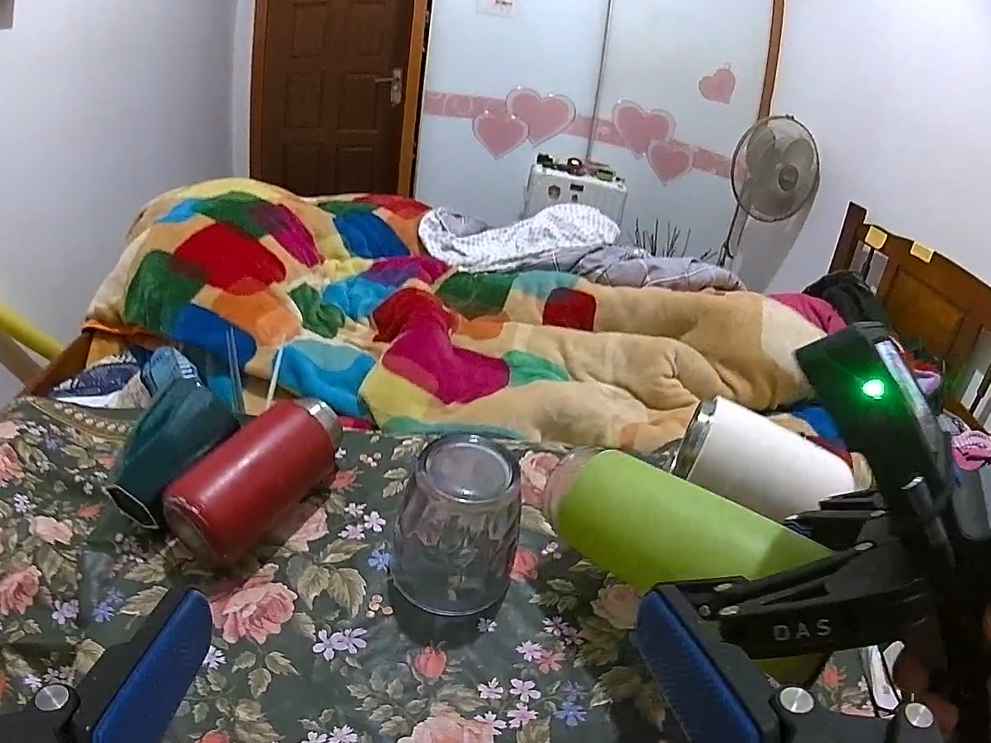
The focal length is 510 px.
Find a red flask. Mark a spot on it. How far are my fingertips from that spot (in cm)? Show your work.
Where the fingertips would meet: pixel (422, 579), depth ≈ 13.1 cm
Red flask: pixel (250, 493), depth ≈ 28.7 cm
Forward = object depth - fingertip depth = 28.7 - 13.1 = 15.6 cm
Right of the fingertips ≈ -10.1 cm
Down from the fingertips ≈ -0.7 cm
Total distance = √(forward² + right² + down²) = √(15.6² + (-10.1)² + (-0.7)²) = 18.6 cm
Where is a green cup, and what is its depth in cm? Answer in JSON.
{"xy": [661, 523], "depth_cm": 23.1}
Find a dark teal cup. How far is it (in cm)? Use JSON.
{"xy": [164, 441], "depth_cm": 29.6}
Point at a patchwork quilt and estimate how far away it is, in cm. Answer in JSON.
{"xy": [422, 325], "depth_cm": 65.8}
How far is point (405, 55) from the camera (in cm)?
205.2
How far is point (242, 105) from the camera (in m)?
2.226
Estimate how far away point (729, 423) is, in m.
0.309
